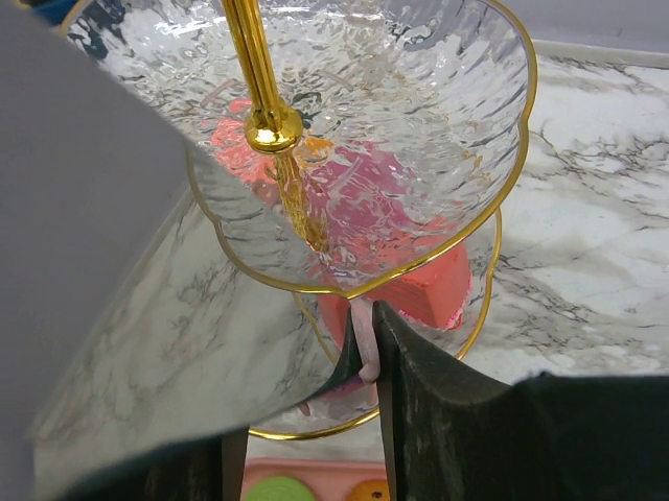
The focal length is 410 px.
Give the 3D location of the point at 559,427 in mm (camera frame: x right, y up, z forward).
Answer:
(17, -13, 30)

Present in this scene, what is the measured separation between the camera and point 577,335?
9.52 inches

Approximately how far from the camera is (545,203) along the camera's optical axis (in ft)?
0.924

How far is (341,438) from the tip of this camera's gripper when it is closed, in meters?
0.113

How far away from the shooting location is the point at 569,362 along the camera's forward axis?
0.235 metres

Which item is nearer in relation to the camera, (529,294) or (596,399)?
(596,399)

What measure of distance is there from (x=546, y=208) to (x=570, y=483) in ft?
0.939

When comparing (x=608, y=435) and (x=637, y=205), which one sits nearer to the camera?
(x=608, y=435)

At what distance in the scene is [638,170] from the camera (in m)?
0.288

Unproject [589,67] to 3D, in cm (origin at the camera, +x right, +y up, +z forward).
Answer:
(20.7, 15.4, 33.4)

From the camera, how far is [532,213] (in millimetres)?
279

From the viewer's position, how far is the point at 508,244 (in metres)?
0.270

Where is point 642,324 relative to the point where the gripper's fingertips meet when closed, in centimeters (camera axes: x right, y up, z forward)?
(18.8, -2.3, 9.3)

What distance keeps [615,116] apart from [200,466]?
368 mm

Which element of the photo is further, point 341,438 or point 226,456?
point 341,438

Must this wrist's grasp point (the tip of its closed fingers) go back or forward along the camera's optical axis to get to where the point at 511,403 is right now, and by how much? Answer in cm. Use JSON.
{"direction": "back", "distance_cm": 11.7}

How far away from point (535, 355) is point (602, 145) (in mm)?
172

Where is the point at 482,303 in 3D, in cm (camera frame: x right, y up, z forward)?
(9.0, -3.1, 25.5)

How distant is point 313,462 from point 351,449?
0.022 m

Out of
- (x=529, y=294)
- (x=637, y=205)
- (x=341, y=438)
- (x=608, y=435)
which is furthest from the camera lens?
(x=637, y=205)

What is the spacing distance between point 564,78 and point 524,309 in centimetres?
20.6

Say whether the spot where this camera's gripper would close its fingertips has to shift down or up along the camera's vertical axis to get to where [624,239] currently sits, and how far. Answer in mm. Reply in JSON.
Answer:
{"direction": "up", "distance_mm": 29}

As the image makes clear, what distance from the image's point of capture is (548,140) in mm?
305

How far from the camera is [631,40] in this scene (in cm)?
34.0

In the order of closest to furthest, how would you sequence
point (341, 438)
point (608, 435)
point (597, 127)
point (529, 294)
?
point (608, 435)
point (341, 438)
point (529, 294)
point (597, 127)

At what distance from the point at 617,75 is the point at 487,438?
398 mm

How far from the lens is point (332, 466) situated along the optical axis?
0.705ft
